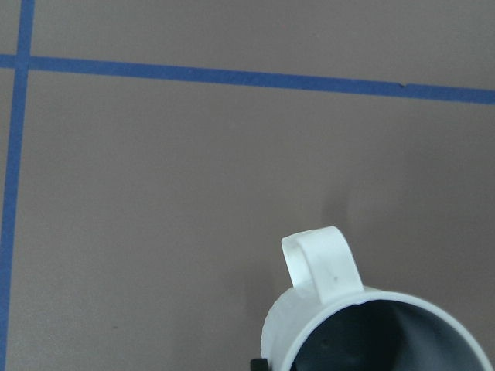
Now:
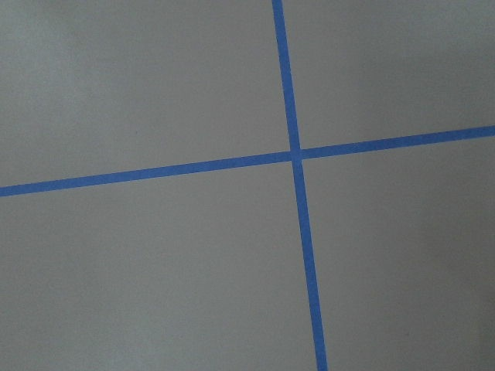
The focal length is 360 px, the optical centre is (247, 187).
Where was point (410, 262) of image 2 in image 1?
[140, 234]
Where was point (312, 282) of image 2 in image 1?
[11, 235]
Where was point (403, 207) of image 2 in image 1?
[147, 160]
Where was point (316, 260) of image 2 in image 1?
[22, 207]
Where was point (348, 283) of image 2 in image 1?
[56, 246]
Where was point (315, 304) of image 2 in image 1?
[9, 265]
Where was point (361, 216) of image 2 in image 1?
[91, 160]
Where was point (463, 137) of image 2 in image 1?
[247, 82]
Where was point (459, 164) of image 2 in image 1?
[232, 117]
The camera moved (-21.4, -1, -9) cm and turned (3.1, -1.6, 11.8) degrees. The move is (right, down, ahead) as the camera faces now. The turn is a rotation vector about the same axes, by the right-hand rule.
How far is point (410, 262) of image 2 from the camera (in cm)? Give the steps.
Same point in image 1: (140, 234)
Lens distortion: small
Without the rotation = (140, 234) rotated by (-3.1, 1.6, -11.8) degrees = (164, 273)
Parallax in x = 164 - 410 = -246 px
Pixels from centre = 164 - 247 = -83 px
Depth = (focal length * move right - pixels from centre * move ahead) / parallax = (360 * (-21.4) - (-83) * (-9)) / (-246) = (-7704 - 747) / (-246) = -8451 / (-246) = 34.4 cm
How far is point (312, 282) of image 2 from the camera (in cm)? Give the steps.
Same point in image 1: (11, 235)
Lens distortion: small
Without the rotation = (11, 235) rotated by (-3.1, 1.6, -11.8) degrees = (39, 300)
Parallax in x = 39 - 312 = -273 px
Pixels from centre = 39 - 247 = -208 px
Depth = (focal length * move right - pixels from centre * move ahead) / parallax = (360 * (-21.4) - (-208) * (-9)) / (-273) = (-7704 - 1872) / (-273) = -9576 / (-273) = 35.1 cm
